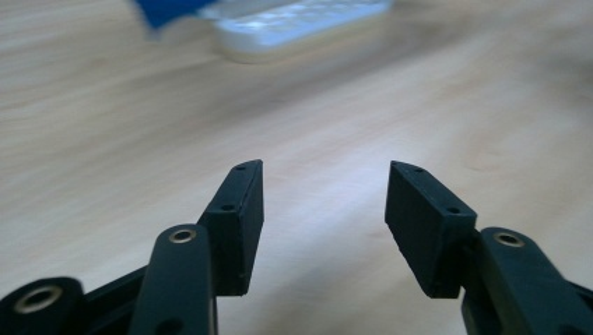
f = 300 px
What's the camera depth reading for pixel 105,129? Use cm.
18.6 centimeters
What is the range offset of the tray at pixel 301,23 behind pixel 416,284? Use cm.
10.7 centimeters
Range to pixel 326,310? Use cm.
12.7 centimeters
